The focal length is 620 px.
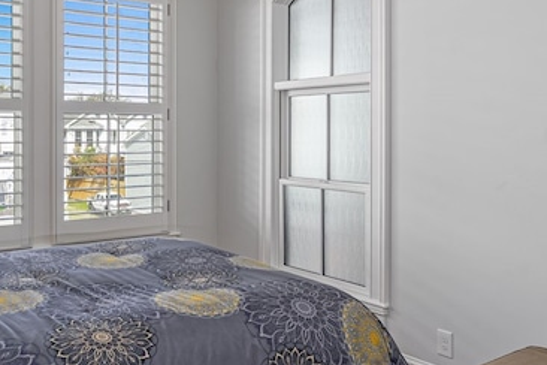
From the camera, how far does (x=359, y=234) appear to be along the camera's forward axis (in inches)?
138

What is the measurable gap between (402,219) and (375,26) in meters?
0.99

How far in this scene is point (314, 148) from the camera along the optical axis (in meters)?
3.74

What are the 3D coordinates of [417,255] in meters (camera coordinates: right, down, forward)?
(0.69, 0.34, 3.15)

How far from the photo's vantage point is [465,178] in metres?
2.94

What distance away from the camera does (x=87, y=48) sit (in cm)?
363

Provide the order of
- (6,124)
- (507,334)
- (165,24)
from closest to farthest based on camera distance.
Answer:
(507,334) < (6,124) < (165,24)

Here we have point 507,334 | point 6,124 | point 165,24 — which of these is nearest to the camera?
point 507,334

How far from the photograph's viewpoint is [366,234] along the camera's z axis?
3372mm

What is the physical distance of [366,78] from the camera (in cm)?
332

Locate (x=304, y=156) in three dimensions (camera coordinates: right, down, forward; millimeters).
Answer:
(181, -162, 3813)

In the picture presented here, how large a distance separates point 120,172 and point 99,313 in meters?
2.18

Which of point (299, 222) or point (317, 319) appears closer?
point (317, 319)

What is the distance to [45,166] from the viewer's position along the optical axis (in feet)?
11.6

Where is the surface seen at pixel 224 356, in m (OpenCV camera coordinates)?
(-0.14, 0.48, 1.75)

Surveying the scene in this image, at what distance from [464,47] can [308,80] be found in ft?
3.31

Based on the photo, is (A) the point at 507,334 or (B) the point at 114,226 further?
(B) the point at 114,226

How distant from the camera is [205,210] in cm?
430

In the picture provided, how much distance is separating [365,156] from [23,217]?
196cm

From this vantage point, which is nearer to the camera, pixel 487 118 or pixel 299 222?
pixel 487 118

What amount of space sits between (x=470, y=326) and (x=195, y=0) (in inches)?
104

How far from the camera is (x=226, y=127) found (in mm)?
4255

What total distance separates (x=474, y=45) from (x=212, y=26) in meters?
1.98
